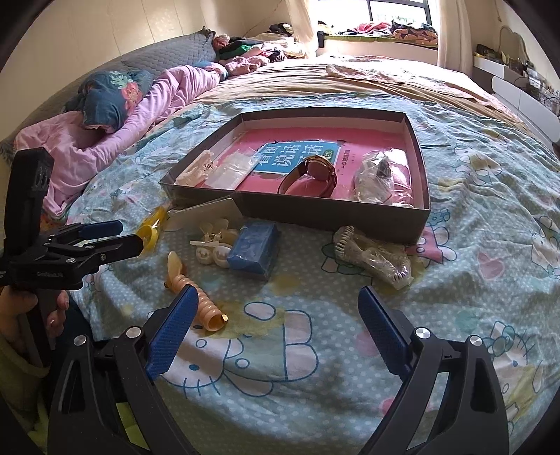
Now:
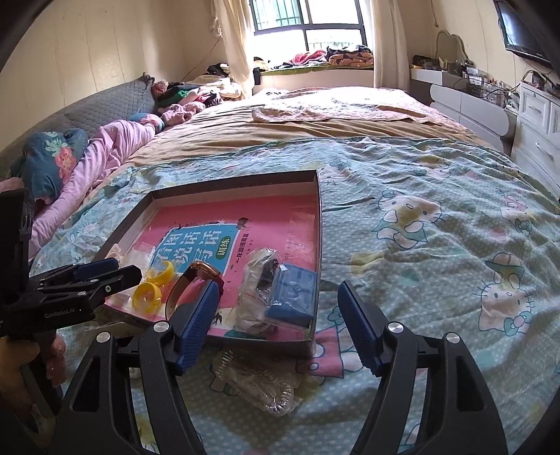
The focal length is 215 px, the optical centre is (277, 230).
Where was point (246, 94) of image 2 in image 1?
[310, 55]
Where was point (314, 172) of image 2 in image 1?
[403, 113]
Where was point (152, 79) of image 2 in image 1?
[213, 32]
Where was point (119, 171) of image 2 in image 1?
[187, 108]
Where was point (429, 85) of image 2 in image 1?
[491, 76]
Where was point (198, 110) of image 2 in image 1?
[263, 64]
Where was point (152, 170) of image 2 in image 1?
[229, 105]
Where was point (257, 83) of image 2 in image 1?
[321, 46]
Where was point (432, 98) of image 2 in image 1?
[493, 90]
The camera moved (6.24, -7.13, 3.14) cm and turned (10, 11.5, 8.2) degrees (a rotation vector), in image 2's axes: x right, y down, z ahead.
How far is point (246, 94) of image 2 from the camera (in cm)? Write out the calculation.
Same point in image 1: (310, 55)
Lens distortion: too large to triangulate
Depth by eye ≈ 208.3 cm
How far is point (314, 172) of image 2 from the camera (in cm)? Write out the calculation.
Same point in image 1: (403, 113)
Lens distortion: too large to triangulate
Depth by eye ≈ 28.2 cm
